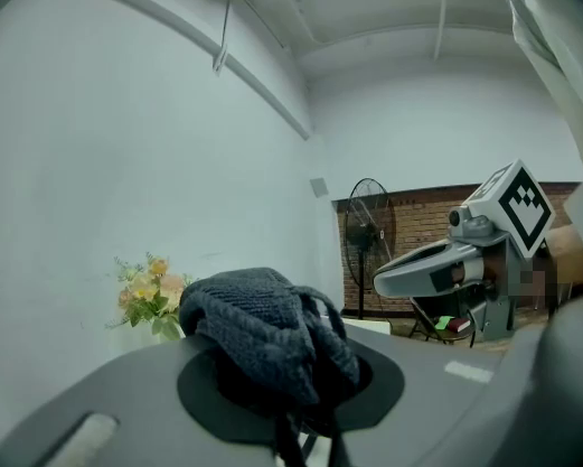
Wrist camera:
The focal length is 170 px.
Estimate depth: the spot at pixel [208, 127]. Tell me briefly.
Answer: Around 2.0 ft.
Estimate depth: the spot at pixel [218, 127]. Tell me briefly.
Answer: Around 2.2 ft.
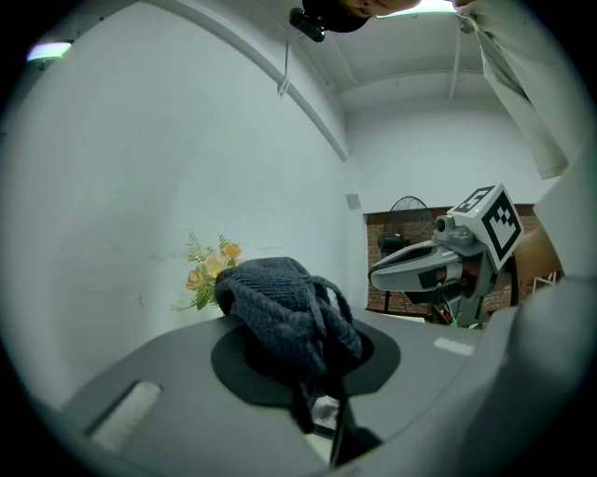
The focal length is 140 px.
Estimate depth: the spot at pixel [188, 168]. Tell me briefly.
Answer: Around 1.1 ft.
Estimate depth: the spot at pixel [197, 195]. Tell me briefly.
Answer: Around 1.2 ft.
